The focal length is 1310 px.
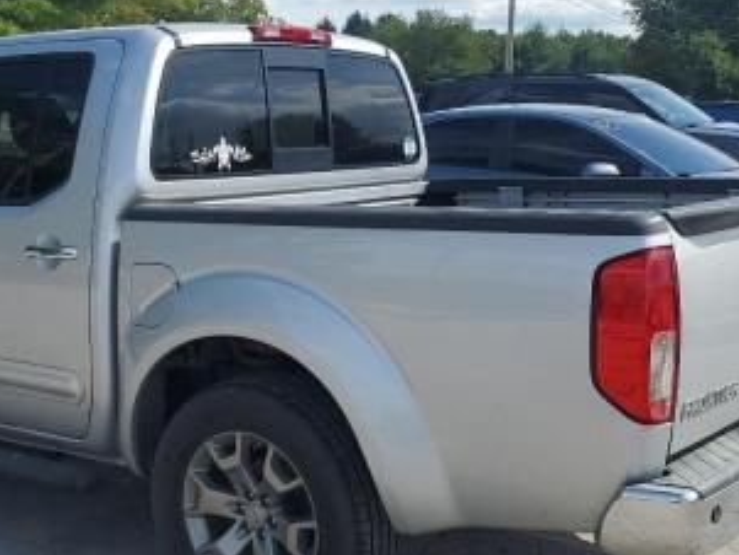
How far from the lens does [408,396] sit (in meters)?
3.70

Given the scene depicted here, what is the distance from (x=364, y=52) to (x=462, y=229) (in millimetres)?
2196

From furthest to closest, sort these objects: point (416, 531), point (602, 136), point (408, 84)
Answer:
point (602, 136), point (408, 84), point (416, 531)

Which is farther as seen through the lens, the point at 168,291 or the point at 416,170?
the point at 416,170

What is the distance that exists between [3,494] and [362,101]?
2283 millimetres

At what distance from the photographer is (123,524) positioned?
17.3 ft

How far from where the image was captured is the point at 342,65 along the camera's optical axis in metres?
5.42

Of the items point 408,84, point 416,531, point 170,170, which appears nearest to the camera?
point 416,531

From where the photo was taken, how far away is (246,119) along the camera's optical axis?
490 centimetres

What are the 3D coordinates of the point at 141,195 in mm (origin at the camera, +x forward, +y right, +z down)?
(4420, -775, -279)

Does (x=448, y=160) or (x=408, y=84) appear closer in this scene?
(x=408, y=84)

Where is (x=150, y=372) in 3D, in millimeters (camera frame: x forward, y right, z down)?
(4310, -728, 314)

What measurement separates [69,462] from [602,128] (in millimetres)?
6776

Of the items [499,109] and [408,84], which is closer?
[408,84]

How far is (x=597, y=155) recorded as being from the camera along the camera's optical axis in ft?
34.1

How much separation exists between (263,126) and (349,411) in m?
1.57

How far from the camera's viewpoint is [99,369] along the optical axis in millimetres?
4444

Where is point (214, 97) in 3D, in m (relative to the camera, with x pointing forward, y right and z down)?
(4.75, -0.56, -0.65)

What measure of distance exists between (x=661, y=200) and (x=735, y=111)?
1668 cm

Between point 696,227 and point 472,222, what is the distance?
1.91 ft

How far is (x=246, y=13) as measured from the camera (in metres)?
70.3

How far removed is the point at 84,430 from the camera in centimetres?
458

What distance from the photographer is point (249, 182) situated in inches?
191
